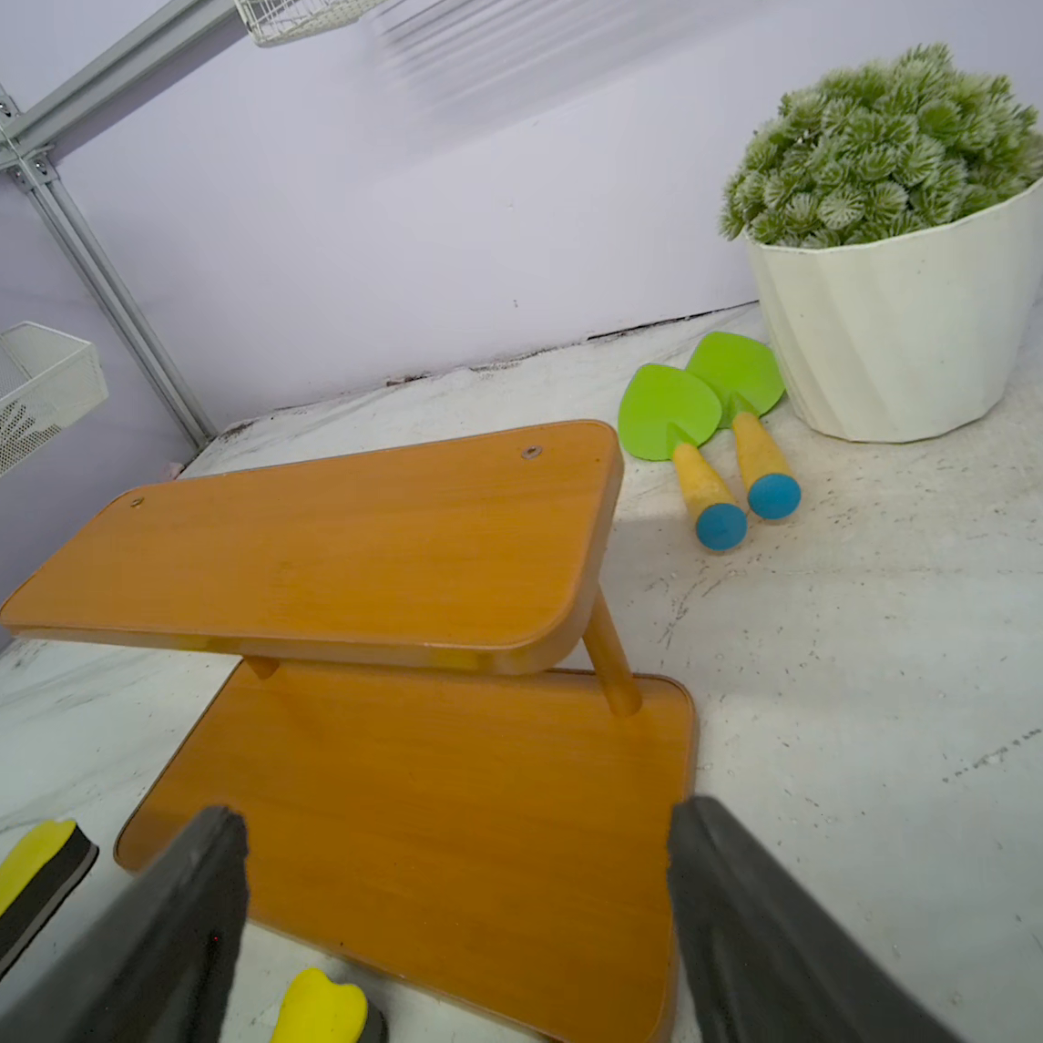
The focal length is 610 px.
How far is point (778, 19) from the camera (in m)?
0.432
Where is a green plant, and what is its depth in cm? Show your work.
Pixel: (902, 145)
Edges: (851, 70), (899, 234)
Size in pixels = √((899 - 851)² + (234 - 70)²) = 171 px
Actual size ≈ 8.6 cm
Distance = focal length · actual size / size in pixels = 610 · 8.6 / 171 = 30.7 cm
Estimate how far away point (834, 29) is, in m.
0.425
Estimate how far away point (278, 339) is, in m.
0.776
